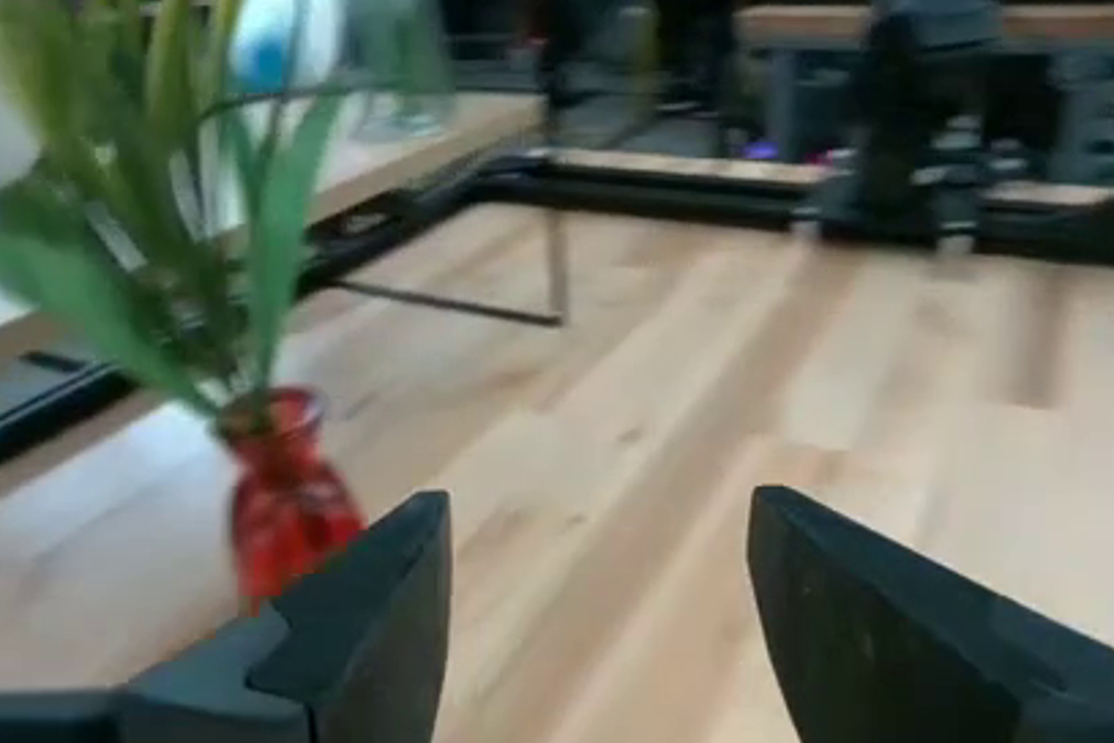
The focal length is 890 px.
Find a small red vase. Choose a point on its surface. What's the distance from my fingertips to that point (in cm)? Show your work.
Where the fingertips would meet: at (609, 529), depth ≈ 11.0 cm
Small red vase: at (293, 512), depth ≈ 28.8 cm
Ahead = object depth − fingertip depth = 28.8 − 11.0 = 17.8 cm
Right of the fingertips ≈ -8.6 cm
Down from the fingertips ≈ 2.6 cm
Distance = √(ahead² + right² + down²) = √(17.8² + (-8.6)² + 2.6²) = 19.9 cm
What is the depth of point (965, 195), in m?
0.63
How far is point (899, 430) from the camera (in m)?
0.45
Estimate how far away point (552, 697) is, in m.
0.32
